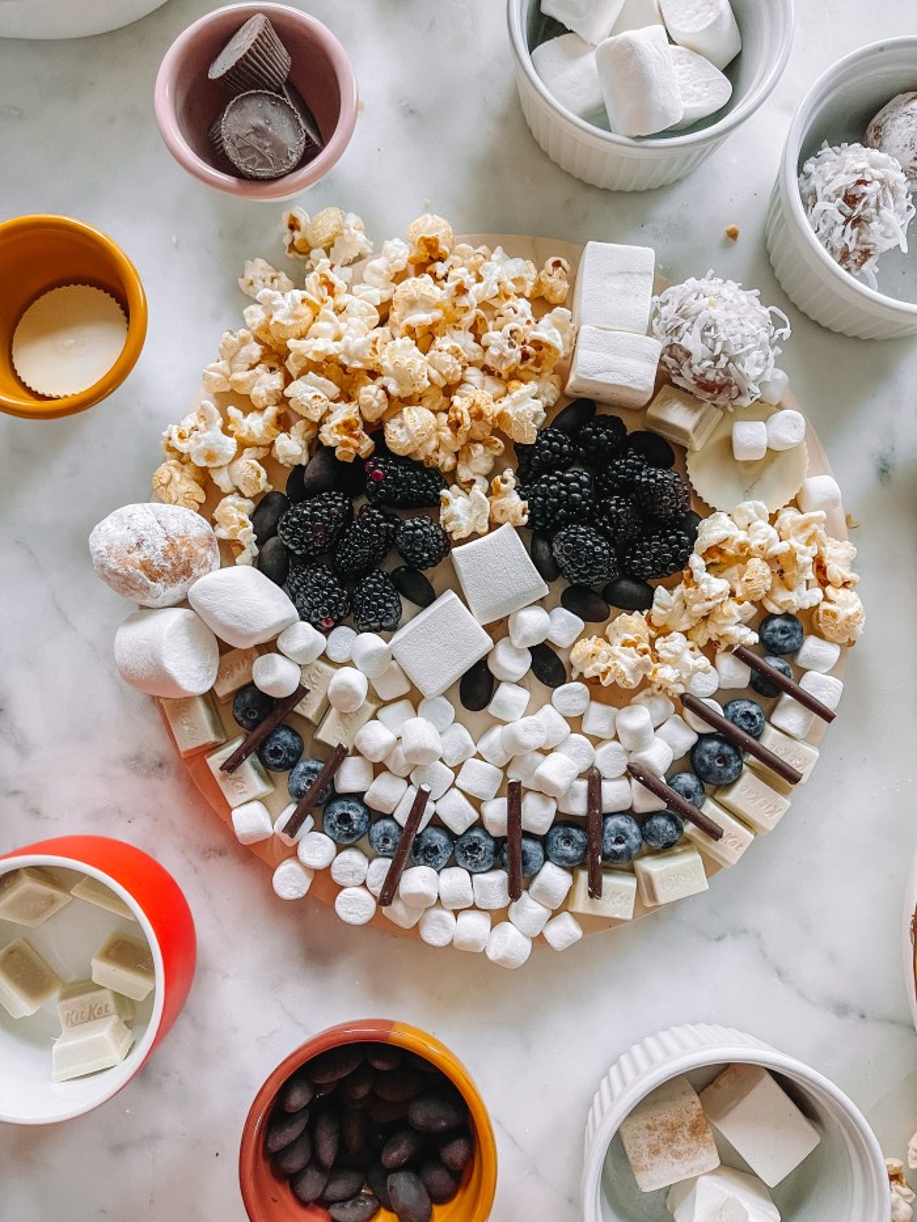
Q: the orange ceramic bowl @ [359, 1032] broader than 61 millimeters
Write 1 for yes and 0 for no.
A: 1
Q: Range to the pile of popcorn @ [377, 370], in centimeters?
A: 43.8 centimeters
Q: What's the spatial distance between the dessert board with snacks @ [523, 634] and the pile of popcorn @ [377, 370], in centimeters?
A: 9.7 centimeters
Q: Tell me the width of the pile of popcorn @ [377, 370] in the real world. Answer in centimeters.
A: 13.5 centimeters
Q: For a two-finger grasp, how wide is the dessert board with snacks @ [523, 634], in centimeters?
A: 23.0 centimeters
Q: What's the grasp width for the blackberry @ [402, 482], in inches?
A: 0.6 inches
